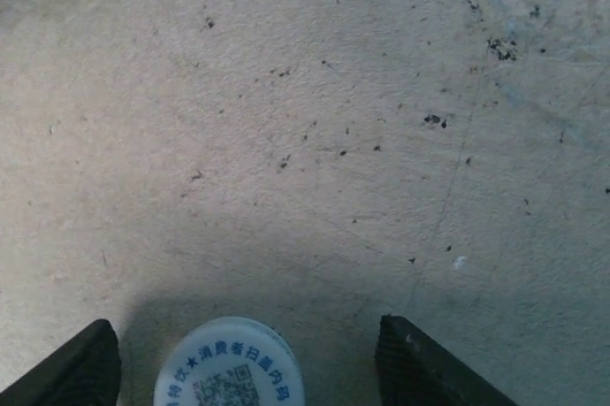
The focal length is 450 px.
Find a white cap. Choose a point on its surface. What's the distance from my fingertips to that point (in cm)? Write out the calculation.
Where the fingertips would meet: at (248, 343), depth ≈ 9.6 cm
White cap: at (230, 401), depth ≈ 8.7 cm
Forward = object depth - fingertip depth = 8.7 - 9.6 = -0.9 cm
Right of the fingertips ≈ -0.4 cm
Down from the fingertips ≈ 0.8 cm
Distance = sqrt(forward^2 + right^2 + down^2) = sqrt((-0.9)^2 + (-0.4)^2 + 0.8^2) = 1.3 cm
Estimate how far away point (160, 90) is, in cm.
11.4
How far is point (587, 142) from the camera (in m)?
0.105
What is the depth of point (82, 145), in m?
0.112
